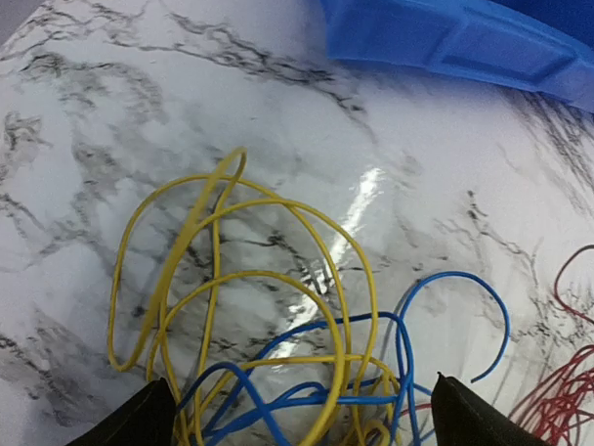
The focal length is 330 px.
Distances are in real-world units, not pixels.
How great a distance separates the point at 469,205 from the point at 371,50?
0.082m

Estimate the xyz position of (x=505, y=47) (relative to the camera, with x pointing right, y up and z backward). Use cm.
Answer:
(8.3, 7.1, -10.1)

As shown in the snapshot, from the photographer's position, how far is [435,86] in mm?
147

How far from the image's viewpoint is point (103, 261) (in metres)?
0.105

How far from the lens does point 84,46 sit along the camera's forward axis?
118 millimetres

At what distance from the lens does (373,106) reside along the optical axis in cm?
13.7

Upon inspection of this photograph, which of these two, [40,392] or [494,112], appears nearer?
[40,392]

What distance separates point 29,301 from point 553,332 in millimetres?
248

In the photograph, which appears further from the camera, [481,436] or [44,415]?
[44,415]

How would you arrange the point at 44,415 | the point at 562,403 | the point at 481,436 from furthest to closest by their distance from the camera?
the point at 562,403 → the point at 44,415 → the point at 481,436

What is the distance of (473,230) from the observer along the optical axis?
0.443 ft

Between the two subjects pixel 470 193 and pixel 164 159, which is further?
pixel 470 193

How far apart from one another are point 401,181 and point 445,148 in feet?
0.107

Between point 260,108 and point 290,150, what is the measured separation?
0.071ft

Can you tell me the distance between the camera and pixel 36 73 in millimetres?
111

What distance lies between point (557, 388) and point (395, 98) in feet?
0.602

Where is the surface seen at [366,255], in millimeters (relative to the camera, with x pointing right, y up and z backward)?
(27, -12, -123)

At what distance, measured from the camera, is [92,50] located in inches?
4.65

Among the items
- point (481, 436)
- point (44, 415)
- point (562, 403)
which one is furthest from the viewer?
point (562, 403)

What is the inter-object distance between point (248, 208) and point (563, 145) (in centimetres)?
20.3

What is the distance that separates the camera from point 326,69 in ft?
0.447

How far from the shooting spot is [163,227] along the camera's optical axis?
111 mm

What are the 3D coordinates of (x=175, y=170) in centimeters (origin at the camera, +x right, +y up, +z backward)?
(-4.5, 1.9, -11.6)
